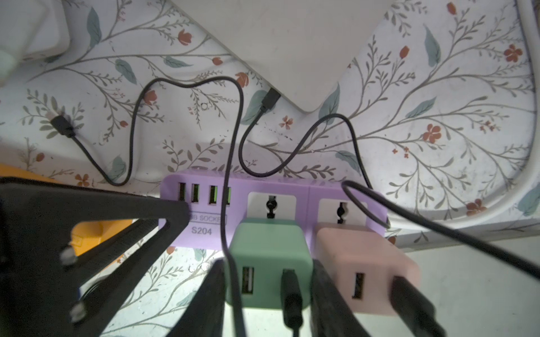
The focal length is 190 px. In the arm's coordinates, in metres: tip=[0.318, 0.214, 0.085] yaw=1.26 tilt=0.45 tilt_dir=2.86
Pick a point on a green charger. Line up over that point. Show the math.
Green charger: at (268, 248)
Where the gripper would land: (268, 272)
Gap right in the picture ≈ 0.001 m
Gap up in the picture ≈ 0.014 m
Picture right, in the arm's axes = (cos(yaw), sin(yaw)) = (cos(1.26), sin(1.26)) = (0.306, 0.952)
Picture up, in the arm's axes = (-sin(yaw), cos(yaw)) = (-0.952, 0.306)
Move = gap right × picture right + gap up × picture up = 0.001 × (0.306, 0.952) + 0.014 × (-0.952, 0.306) = (-0.013, 0.005) m
New position = tip + move = (0.318, 0.214) + (-0.013, 0.005) = (0.305, 0.219) m
Length of the move = √((-0.013)² + 0.005²) = 0.014 m
Lined up before moving (within 0.02 m)? 0.014 < 0.02, so yes
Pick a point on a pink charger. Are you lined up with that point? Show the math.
Pink charger: at (362, 262)
Where the gripper would land: (268, 272)
Gap right in the picture ≈ 0.047 m
Gap up in the picture ≈ 0.005 m
Picture right, in the arm's axes = (cos(yaw), sin(yaw)) = (cos(1.26), sin(1.26)) = (0.306, 0.952)
Picture up, in the arm's axes = (-sin(yaw), cos(yaw)) = (-0.952, 0.306)
Move = gap right × picture right + gap up × picture up = 0.047 × (0.306, 0.952) + 0.005 × (-0.952, 0.306) = (0.010, 0.046) m
New position = tip + move = (0.318, 0.214) + (0.010, 0.046) = (0.328, 0.260) m
Length of the move = √(0.010² + 0.046²) = 0.047 m
Lined up (within 0.02 m)? 0.047 ≥ 0.02, so no
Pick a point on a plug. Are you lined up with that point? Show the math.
Plug: at (270, 100)
Where the gripper would land: (268, 272)
Gap right in the picture ≈ 0.000 m
Gap up in the picture ≈ 0.098 m
Picture right, in the arm's axes = (cos(yaw), sin(yaw)) = (cos(1.26), sin(1.26)) = (0.306, 0.952)
Picture up, in the arm's axes = (-sin(yaw), cos(yaw)) = (-0.952, 0.306)
Move = gap right × picture right + gap up × picture up = 0.000 × (0.306, 0.952) + 0.098 × (-0.952, 0.306) = (-0.093, 0.030) m
New position = tip + move = (0.318, 0.214) + (-0.093, 0.030) = (0.225, 0.244) m
Length of the move = √((-0.093)² + 0.030²) = 0.098 m
Lined up (within 0.02 m)? 0.098 ≥ 0.02, so no
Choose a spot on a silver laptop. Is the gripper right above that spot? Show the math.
Silver laptop: at (286, 43)
Where the gripper would land: (268, 272)
Gap right in the picture ≈ 0.012 m
Gap up in the picture ≈ 0.138 m
Picture right, in the arm's axes = (cos(yaw), sin(yaw)) = (cos(1.26), sin(1.26)) = (0.306, 0.952)
Picture up, in the arm's axes = (-sin(yaw), cos(yaw)) = (-0.952, 0.306)
Move = gap right × picture right + gap up × picture up = 0.012 × (0.306, 0.952) + 0.138 × (-0.952, 0.306) = (-0.128, 0.054) m
New position = tip + move = (0.318, 0.214) + (-0.128, 0.054) = (0.190, 0.268) m
Length of the move = √((-0.128)² + 0.054²) = 0.139 m
Lined up (within 0.02 m)? 0.139 ≥ 0.02, so no
